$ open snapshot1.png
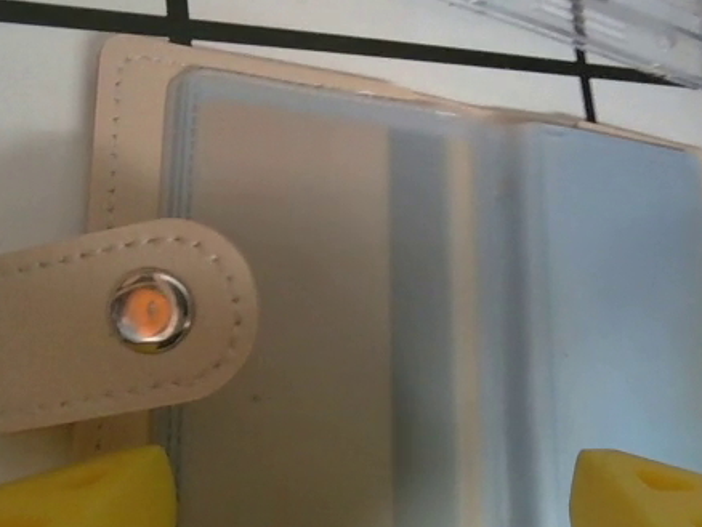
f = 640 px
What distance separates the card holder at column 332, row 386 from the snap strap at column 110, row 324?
approx. 45 millimeters
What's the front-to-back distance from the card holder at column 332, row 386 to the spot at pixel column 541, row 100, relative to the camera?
approx. 36 millimeters
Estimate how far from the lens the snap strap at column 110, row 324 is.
approx. 78 millimeters
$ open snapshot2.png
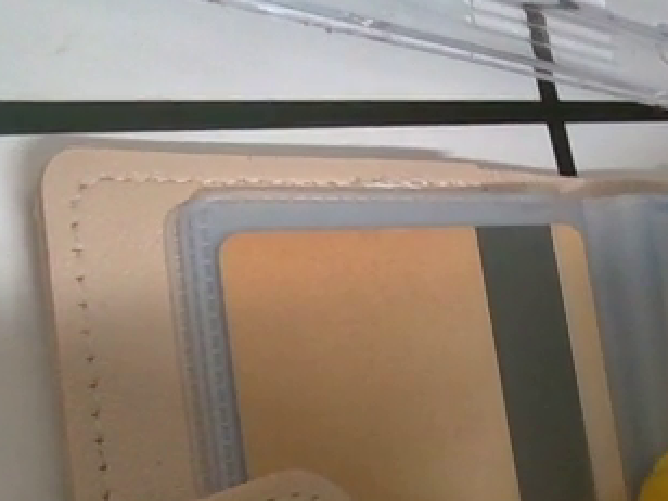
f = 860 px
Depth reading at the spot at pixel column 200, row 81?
approx. 114 millimeters
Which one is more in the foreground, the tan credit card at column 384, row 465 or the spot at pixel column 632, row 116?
the tan credit card at column 384, row 465
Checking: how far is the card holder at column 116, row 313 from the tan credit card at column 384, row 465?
approx. 37 millimeters
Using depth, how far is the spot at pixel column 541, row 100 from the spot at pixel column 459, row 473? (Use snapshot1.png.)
approx. 87 millimeters
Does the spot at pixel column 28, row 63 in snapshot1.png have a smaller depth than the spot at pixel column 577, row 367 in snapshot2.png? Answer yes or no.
yes
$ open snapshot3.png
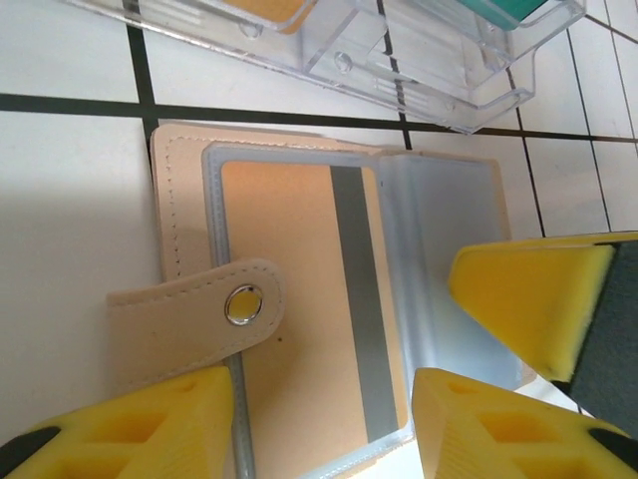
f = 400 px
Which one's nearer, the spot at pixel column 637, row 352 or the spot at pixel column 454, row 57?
the spot at pixel column 637, row 352
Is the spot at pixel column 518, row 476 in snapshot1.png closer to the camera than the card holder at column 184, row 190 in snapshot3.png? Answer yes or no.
no
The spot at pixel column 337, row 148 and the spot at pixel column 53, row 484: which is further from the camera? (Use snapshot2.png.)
the spot at pixel column 337, row 148
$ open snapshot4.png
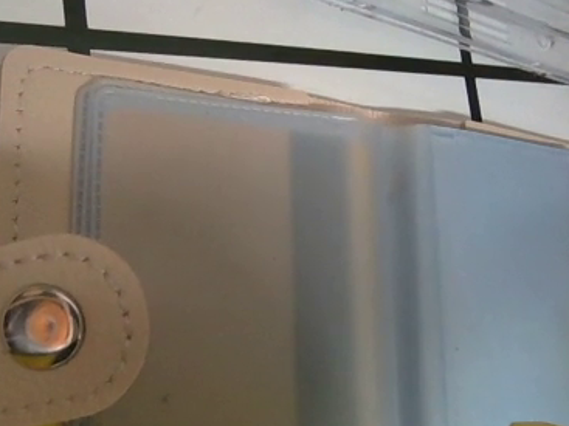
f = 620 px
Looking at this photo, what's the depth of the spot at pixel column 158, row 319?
approx. 107 millimeters
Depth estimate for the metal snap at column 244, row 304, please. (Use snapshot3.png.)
approx. 99 millimeters
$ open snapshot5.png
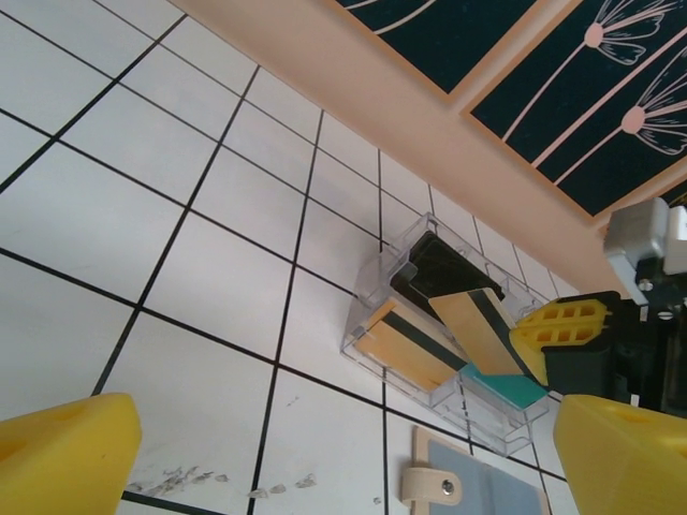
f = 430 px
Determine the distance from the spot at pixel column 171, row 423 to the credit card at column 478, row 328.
approx. 212 millimeters
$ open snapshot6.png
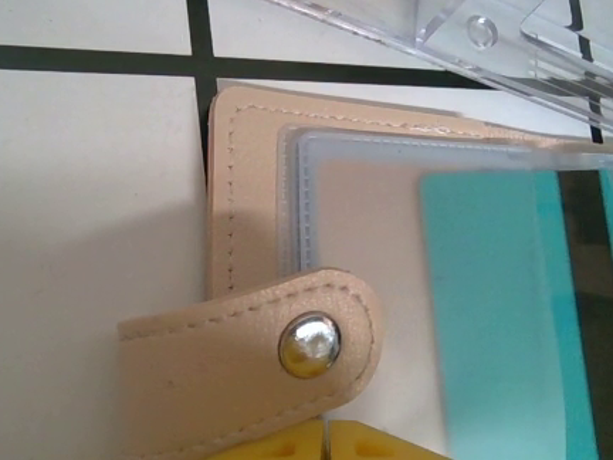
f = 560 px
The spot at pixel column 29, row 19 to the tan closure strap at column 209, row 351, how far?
approx. 61 millimeters
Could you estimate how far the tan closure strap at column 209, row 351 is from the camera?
approx. 77 millimeters
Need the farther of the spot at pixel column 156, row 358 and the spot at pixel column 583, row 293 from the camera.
the spot at pixel column 583, row 293
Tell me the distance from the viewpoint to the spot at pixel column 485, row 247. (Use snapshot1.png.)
approx. 132 millimeters
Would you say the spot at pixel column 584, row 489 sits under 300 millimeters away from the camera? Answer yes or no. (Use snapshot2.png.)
yes
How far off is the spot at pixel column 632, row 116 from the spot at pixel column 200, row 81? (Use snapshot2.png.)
approx. 78 millimeters
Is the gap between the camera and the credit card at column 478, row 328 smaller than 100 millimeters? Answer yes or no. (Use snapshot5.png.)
no
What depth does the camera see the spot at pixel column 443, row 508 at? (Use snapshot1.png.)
approx. 117 millimeters
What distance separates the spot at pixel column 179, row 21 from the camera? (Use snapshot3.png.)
approx. 108 millimeters
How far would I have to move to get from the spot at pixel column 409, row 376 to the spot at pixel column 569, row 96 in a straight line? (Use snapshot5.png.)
approx. 473 millimeters
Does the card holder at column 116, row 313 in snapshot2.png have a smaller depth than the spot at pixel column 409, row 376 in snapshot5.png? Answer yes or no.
yes
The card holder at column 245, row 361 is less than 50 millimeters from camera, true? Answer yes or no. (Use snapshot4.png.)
no
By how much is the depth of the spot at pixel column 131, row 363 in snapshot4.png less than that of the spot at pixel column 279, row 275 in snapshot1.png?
38 millimeters
